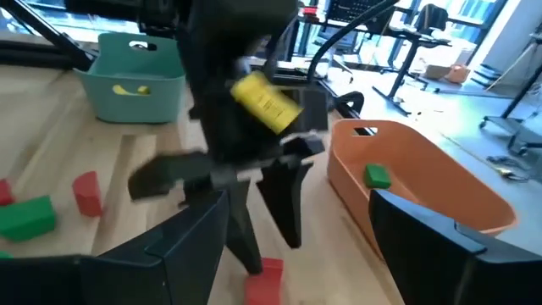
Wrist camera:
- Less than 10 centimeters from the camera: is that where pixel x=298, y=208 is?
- no
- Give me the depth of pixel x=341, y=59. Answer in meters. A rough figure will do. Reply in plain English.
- The camera sees pixel x=341, y=59 at a depth of 3.61 meters.
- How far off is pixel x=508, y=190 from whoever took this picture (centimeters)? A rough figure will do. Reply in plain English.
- Looking through the camera, pixel x=508, y=190 is about 211 centimeters away.
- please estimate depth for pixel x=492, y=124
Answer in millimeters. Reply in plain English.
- Looking through the camera, pixel x=492, y=124 is about 3260 millimeters away.
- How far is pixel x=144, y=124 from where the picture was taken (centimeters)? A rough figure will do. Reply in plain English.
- Pixel x=144, y=124 appears at a camera distance of 43 centimeters.
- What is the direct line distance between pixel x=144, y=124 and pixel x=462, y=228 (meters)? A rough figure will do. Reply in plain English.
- The distance separating pixel x=144, y=124 and pixel x=462, y=228 is roughly 0.44 meters.
